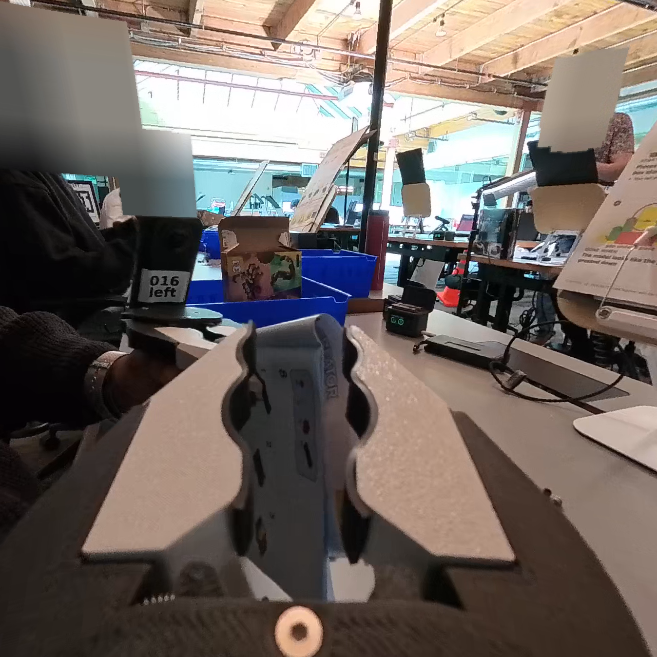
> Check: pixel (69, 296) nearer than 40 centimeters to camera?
No
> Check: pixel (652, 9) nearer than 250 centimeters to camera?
No
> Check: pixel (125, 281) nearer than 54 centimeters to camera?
No
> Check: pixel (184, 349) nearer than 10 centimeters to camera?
No
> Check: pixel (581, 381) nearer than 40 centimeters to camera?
No
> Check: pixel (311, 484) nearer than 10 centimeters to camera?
No
